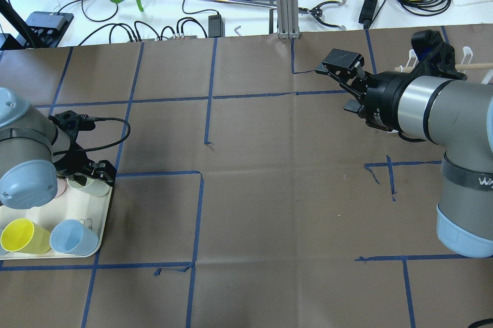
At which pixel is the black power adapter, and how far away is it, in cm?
(216, 23), 121.6 cm
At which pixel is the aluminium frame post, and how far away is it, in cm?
(288, 28), 102.9 cm
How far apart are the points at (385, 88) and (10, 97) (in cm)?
57.1
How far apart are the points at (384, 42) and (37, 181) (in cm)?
96.0
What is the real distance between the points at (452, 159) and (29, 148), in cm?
60.4
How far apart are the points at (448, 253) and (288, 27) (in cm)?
77.1
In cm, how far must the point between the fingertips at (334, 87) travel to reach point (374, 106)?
14.3
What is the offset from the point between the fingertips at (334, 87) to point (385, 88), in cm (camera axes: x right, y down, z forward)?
4.5, 3.8, -13.8
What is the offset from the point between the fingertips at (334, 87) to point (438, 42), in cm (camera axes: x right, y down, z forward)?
11.2, -2.1, -14.1
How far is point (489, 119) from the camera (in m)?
0.319
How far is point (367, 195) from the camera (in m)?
0.845
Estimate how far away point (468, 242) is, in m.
0.387
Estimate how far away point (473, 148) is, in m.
0.339
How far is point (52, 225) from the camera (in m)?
0.850
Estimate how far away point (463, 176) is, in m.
0.358
